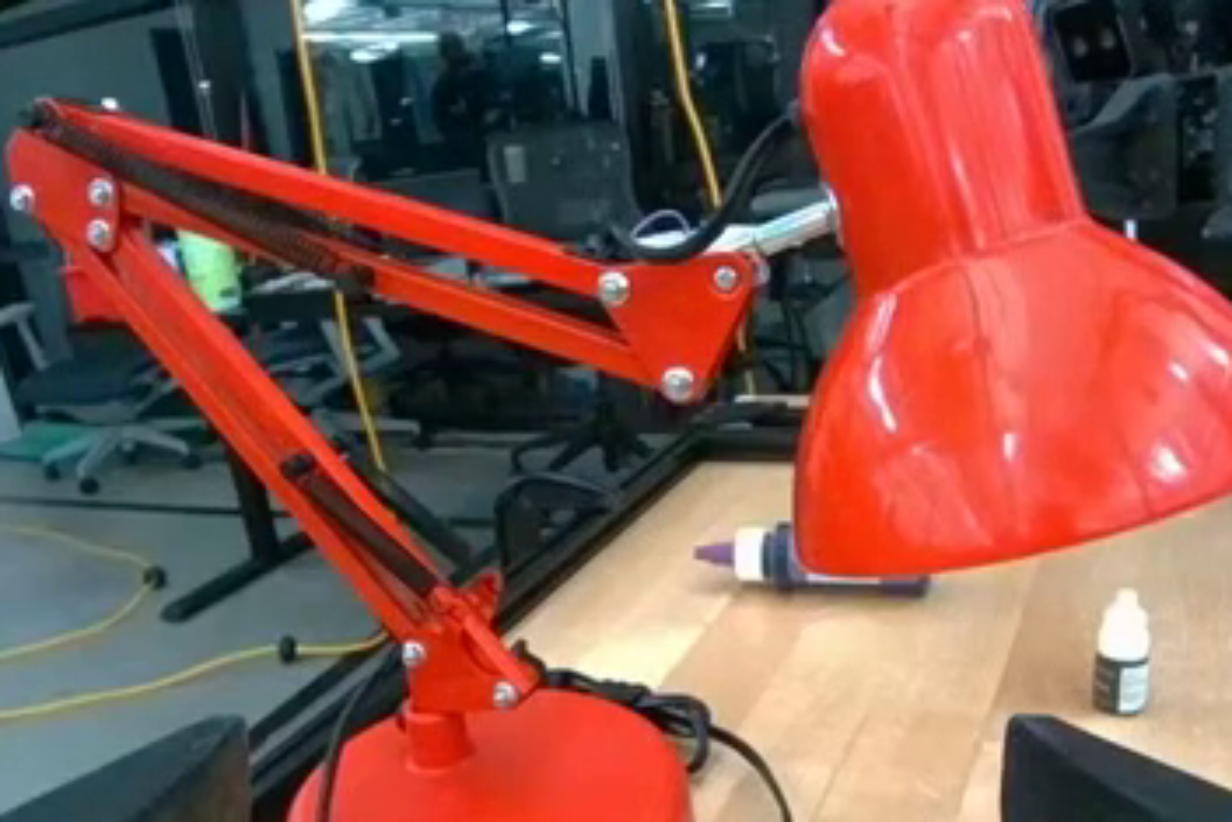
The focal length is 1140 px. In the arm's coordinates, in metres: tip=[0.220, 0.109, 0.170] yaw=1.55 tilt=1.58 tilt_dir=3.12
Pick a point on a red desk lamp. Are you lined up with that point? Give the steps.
Red desk lamp: at (943, 281)
Going straight down, the gripper lands: below the image
Offset right in the image ≈ 0.086 m
Offset up in the image ≈ 0.167 m
Image right, in the arm's axes = (cos(yaw), sin(yaw)) = (cos(1.55), sin(1.55)) = (0.021, 1.000)
Image up, in the arm's axes = (-sin(yaw), cos(yaw)) = (-1.000, 0.021)
Move = offset right * image right + offset up * image up = 0.086 * (0.021, 1.000) + 0.167 * (-1.000, 0.021) = (-0.165, 0.090) m
Goal = tip + move = (0.220, 0.109) + (-0.165, 0.090) = (0.055, 0.199) m
Distance to move = sqrt((-0.165)^2 + 0.090^2) = 0.188 m
Lined up (within 0.02 m)? 0.188 >= 0.02, so no
